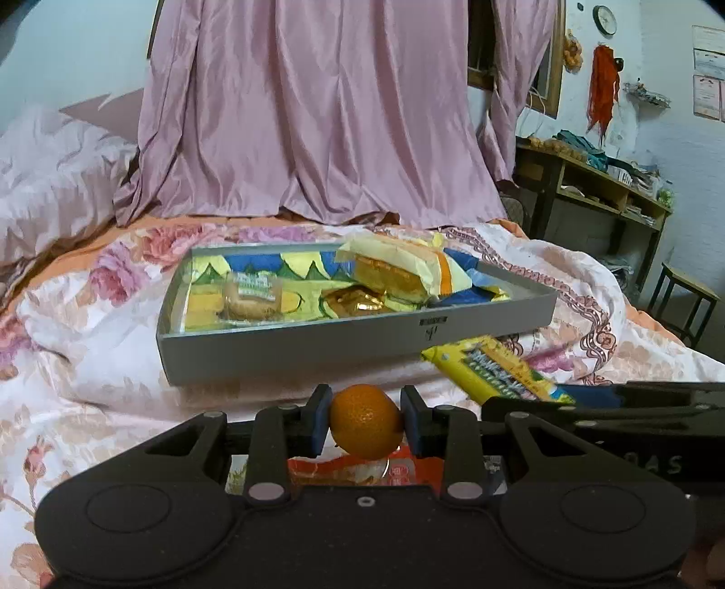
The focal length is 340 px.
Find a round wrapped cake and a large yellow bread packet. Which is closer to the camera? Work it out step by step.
Round wrapped cake: pixel (252, 297), depth ~ 25.4 cm
Large yellow bread packet: pixel (399, 267), depth ~ 33.6 cm
Depths: 25.4 < 33.6
Closer to the camera: round wrapped cake
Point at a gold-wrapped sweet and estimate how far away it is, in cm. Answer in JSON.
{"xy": [358, 301], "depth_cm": 31.9}
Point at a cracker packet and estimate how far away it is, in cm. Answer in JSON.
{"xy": [494, 369], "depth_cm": 18.1}
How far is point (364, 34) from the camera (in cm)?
76.4
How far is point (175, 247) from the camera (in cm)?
46.1
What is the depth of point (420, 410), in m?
0.113
